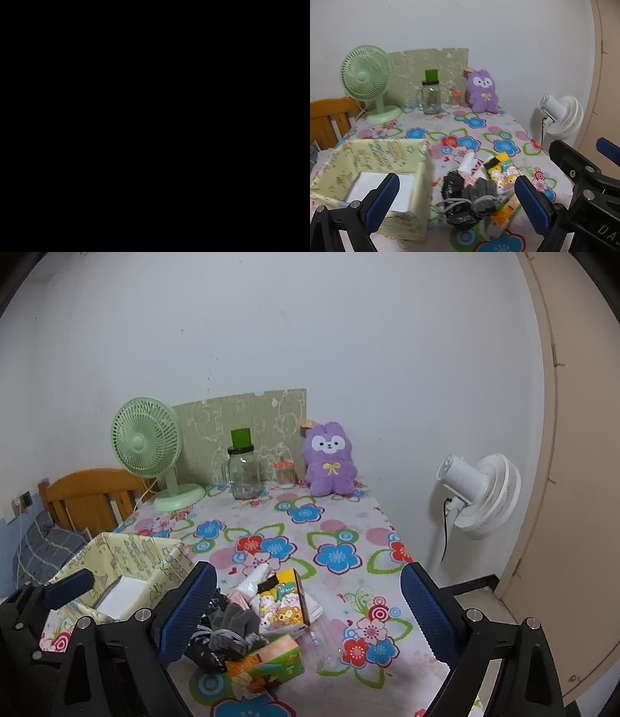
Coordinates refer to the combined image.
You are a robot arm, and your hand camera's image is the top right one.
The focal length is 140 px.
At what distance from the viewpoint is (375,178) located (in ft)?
0.845

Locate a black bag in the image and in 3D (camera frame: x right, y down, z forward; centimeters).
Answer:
[454, 185], at (-1.6, 10.2, 22.9)

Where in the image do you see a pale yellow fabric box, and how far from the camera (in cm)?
[373,157], 25.1 cm

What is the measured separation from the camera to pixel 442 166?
1.083 ft

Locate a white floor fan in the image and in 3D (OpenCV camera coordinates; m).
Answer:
(561, 116), at (0.548, -0.063, 0.672)

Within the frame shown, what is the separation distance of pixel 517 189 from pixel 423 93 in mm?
534

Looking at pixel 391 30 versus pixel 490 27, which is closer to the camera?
pixel 391 30

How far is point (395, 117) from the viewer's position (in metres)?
0.565

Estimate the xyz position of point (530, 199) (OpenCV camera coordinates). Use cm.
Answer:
(4.6, 4.9, 8.0)

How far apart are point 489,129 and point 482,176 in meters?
0.251

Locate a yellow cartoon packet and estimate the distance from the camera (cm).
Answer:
[503, 169], 24.1 cm

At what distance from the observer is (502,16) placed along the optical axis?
0.567 meters

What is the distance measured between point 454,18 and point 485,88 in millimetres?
382

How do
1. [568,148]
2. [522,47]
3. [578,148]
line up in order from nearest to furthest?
[568,148] → [522,47] → [578,148]

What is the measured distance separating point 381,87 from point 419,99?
26.5 cm

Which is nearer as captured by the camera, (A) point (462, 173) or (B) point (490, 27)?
(A) point (462, 173)

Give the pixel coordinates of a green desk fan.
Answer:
[366,78]

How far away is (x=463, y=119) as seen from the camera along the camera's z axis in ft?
1.836

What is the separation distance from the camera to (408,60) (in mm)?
600

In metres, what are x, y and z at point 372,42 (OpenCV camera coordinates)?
(-0.444, -0.423, 0.504)

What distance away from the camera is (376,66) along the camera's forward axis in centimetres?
39.3

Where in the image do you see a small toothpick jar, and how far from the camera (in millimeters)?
(454,98), 649 millimeters

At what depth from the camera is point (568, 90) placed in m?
0.847
